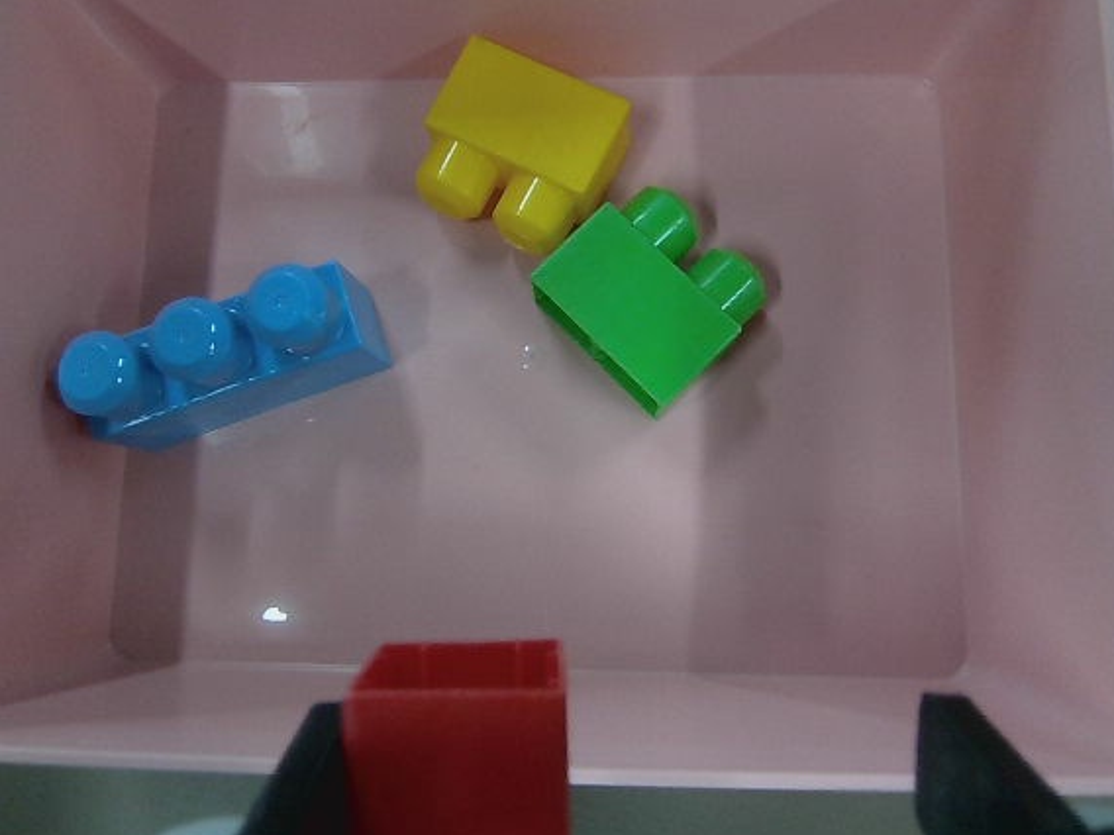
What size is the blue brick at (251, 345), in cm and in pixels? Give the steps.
Real size: about 10.1 cm
Opposite edges: (74, 409), (373, 302)
Size in the image = sqrt((373 - 74)^2 + (409 - 302)^2) = 318 px
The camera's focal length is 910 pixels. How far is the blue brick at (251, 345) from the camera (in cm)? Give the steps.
Depth = focal length * real size / size in the image = 910 * 10.1 / 318 = 28.9 cm
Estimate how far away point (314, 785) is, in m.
0.12
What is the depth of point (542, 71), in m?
0.32
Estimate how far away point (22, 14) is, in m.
0.28
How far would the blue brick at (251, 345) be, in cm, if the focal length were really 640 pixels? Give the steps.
Depth = focal length * real size / size in the image = 640 * 10.1 / 318 = 20.3 cm
